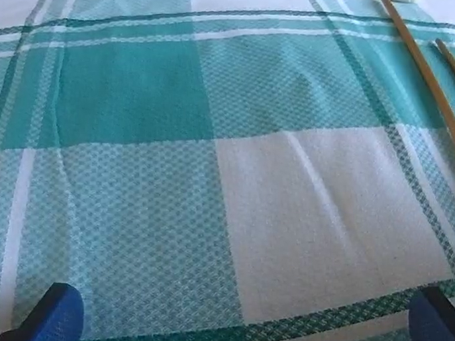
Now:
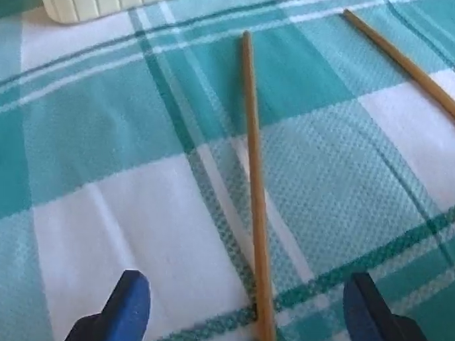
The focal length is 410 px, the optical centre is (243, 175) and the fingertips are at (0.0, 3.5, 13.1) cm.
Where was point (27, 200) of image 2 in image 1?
[207, 131]
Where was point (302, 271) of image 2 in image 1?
out of view
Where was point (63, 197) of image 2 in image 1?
[254, 137]
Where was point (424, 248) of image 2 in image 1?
out of view
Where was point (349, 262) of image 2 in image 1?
out of view
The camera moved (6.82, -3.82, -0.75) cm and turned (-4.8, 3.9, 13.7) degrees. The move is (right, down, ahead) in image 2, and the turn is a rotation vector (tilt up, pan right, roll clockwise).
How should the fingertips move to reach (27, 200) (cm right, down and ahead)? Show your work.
In image 1: (207, 131)
Lens distortion: too large to triangulate
Depth: about 16.8 cm
Right of the camera: about -9.9 cm
Down from the camera: about 1.2 cm
Offset = (right, down, depth) - fingertips = (-9.9, 1.2, 16.8) - (0.0, 3.5, 13.1) = (-9.9, -2.3, 3.7) cm
Is that point where the fingertips would close? no
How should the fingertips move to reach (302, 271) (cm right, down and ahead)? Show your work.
In image 1: out of view, so can't triangulate
Depth: about 15.3 cm
Right of the camera = (x - centre x) * depth / focal length = (302 - 243) * 15.3 / 410 = 2.2 cm
Down from the camera = (y - centre y) * depth / focal length = (271 - 175) * 15.3 / 410 = 3.6 cm
Offset = (right, down, depth) - fingertips = (2.2, 3.6, 15.3) - (0.0, 3.5, 13.1) = (2.2, 0.1, 2.2) cm
Is that point where the fingertips would close? no
